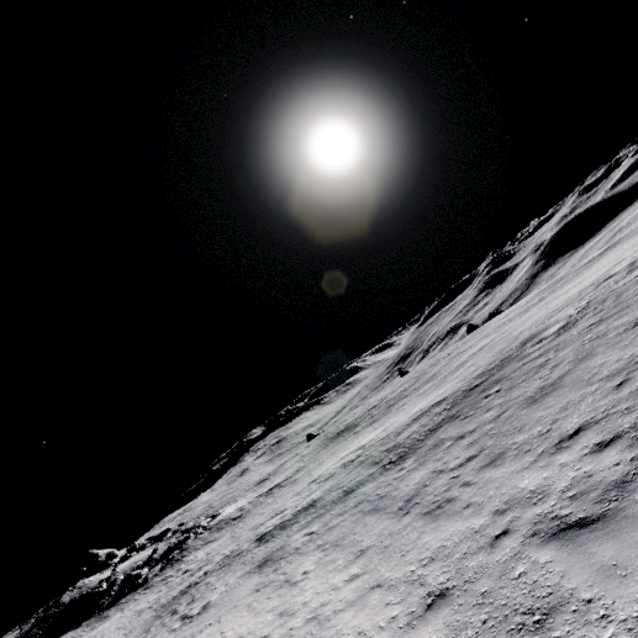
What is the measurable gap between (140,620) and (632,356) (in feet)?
92.7

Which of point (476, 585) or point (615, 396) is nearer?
point (476, 585)

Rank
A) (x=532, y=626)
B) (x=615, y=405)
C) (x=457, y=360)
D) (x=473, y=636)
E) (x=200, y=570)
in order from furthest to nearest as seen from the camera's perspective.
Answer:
(x=457, y=360)
(x=200, y=570)
(x=615, y=405)
(x=473, y=636)
(x=532, y=626)

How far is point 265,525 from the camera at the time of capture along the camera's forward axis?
77.6 feet

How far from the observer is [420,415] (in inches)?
815

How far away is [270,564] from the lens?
14110 millimetres

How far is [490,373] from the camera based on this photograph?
57.1 ft

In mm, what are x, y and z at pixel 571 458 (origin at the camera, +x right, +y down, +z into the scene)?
(4429, 2448, 6696)

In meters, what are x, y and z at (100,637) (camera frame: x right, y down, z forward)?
(-13.78, 20.28, 25.60)

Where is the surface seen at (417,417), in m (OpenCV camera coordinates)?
(5.26, 5.25, 20.57)

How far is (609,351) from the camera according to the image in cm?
960

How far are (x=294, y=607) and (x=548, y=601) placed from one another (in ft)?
21.8

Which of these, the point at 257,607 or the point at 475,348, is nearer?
the point at 257,607

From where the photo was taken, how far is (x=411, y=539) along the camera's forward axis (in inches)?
330

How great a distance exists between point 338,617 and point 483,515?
10.9 ft

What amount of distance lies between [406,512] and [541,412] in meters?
4.19

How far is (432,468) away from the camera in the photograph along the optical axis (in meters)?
11.7

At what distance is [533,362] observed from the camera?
13798 millimetres

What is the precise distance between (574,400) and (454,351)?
27.4m

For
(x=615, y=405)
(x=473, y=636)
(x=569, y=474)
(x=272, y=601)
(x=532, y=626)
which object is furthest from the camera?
(x=272, y=601)

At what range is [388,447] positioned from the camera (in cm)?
1925

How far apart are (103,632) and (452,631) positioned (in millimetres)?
31285

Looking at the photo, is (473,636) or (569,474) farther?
(569,474)
